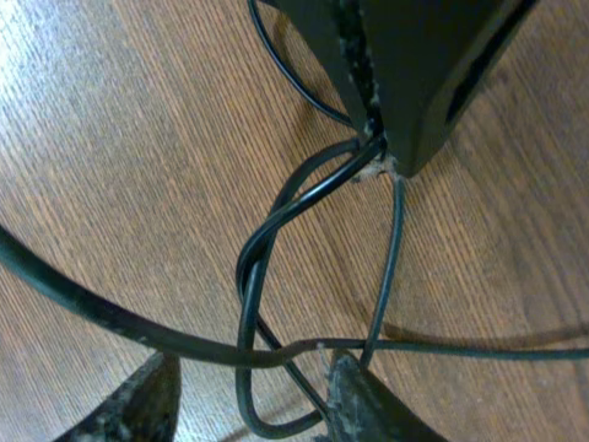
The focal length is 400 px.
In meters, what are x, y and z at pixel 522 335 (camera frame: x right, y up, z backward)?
(0.095, -0.048, -0.176)

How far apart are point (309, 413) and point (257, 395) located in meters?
0.02

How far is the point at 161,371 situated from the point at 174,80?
12.5cm

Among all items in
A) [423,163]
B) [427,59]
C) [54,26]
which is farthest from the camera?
[54,26]

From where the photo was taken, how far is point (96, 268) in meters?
0.16

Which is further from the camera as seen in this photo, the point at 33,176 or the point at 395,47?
the point at 33,176

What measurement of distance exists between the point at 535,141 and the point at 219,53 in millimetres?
136

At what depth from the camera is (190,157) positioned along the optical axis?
0.16m

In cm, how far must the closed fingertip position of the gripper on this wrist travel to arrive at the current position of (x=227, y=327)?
7.7

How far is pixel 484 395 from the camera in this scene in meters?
0.18

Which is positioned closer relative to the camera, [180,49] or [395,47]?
[395,47]

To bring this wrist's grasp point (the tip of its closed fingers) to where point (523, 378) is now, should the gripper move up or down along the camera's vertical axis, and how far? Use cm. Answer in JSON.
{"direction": "down", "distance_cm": 3.2}

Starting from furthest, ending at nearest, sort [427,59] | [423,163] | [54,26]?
[54,26] → [423,163] → [427,59]

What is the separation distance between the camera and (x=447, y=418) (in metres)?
0.18

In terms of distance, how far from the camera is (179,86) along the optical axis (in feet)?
0.53

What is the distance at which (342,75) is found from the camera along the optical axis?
69 mm

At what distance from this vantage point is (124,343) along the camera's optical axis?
6.51 inches

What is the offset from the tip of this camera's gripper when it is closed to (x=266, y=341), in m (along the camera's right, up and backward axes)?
(-0.003, -0.016, -0.073)

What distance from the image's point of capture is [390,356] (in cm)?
17.3

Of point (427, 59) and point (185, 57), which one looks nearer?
point (427, 59)

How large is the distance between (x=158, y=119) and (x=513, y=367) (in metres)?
0.18

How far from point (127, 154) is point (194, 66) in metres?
0.05

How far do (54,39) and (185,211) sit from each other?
0.09 metres

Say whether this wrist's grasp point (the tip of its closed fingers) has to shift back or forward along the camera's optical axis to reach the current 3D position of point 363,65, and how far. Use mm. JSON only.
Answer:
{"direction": "back", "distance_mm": 30}

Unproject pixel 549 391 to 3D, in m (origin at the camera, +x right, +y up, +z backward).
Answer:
(0.107, -0.072, -0.178)

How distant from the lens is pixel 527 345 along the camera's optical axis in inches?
6.96

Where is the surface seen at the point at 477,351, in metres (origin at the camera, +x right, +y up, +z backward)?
(0.077, -0.055, -0.175)
